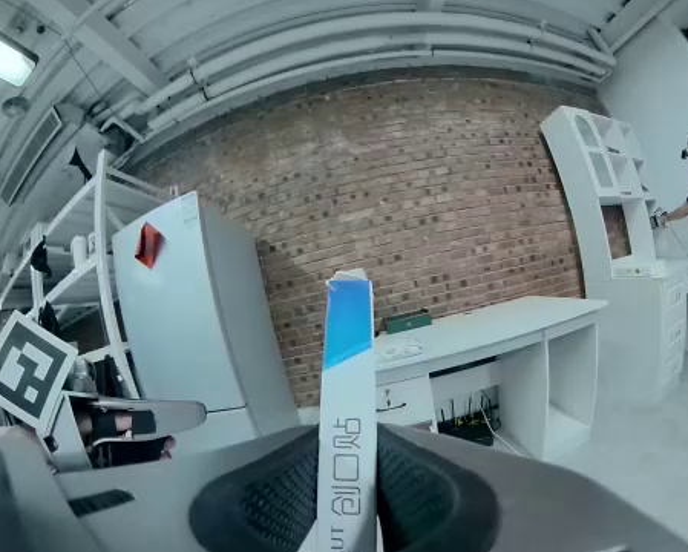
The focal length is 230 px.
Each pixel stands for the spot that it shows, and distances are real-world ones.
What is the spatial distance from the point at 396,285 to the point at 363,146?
994 mm

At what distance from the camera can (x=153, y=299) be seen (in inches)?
33.27

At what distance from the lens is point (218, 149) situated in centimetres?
162.7

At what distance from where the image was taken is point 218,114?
65.60 inches

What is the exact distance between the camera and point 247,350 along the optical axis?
0.981 metres

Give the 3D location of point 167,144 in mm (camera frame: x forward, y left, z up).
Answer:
(1685, 1547, 1211)

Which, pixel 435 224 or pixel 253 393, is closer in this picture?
pixel 253 393

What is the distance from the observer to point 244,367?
35.47 inches

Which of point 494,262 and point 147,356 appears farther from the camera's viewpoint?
point 494,262

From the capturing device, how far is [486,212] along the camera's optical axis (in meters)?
1.463

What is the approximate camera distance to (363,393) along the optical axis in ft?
0.312

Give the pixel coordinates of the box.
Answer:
[344, 451]

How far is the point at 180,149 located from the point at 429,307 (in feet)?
7.701

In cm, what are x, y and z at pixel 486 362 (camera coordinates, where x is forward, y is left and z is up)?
(123.5, -88.8, -51.6)

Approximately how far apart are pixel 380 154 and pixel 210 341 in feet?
4.989

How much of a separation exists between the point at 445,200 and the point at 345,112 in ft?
3.184

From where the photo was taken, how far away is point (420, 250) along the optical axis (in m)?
1.459

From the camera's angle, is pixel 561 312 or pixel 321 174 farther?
pixel 321 174
